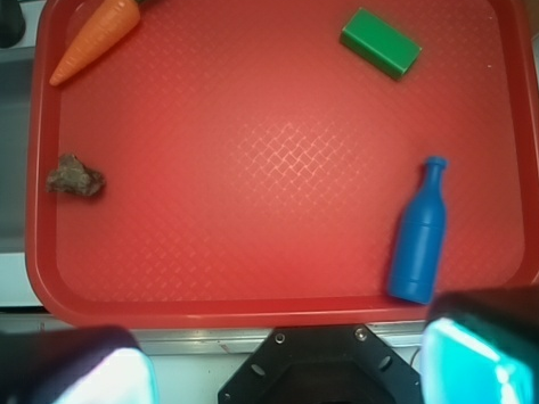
1. Find the distance between the tray and the camera. (in cm) Number only.
29.1
2. What's the span of the green block along its longest direction? (in cm) Number only.
6.5
